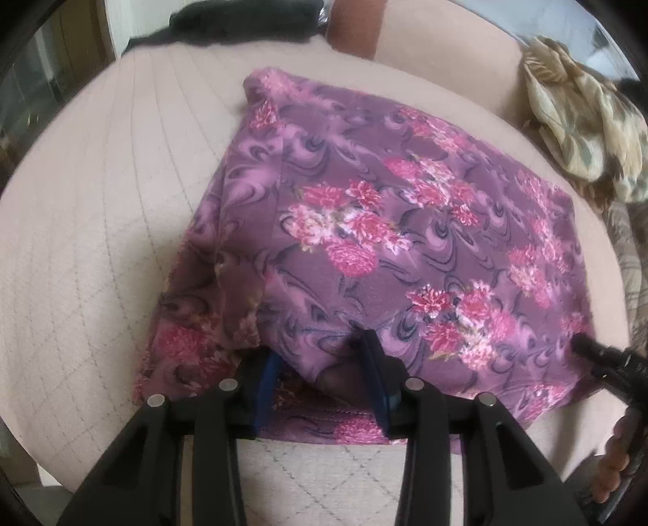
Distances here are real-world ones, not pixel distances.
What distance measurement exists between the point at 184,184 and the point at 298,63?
9.85 inches

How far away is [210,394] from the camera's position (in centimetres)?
6.8

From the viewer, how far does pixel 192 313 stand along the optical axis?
0.362 ft

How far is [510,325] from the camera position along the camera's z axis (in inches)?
5.01

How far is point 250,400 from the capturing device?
0.070 metres

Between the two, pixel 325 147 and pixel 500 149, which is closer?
pixel 325 147

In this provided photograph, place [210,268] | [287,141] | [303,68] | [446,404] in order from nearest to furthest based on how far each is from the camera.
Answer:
[446,404]
[210,268]
[287,141]
[303,68]

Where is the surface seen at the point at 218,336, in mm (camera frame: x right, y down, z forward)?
(-49, 31, 107)

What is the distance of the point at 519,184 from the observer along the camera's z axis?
0.615ft

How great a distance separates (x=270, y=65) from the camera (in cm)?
23.4

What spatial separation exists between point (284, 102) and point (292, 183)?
0.091 metres

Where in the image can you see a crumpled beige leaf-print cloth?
(579, 117)

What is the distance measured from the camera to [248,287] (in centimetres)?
10.9

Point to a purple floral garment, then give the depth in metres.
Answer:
(364, 226), 0.134 metres

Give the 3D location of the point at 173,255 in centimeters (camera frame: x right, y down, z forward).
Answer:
(-8.4, -0.9, 12.3)

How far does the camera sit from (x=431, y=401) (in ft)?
0.215

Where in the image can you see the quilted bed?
[101, 242]

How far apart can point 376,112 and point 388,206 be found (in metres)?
0.110

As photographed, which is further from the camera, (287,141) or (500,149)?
(500,149)

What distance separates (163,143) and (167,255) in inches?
4.41
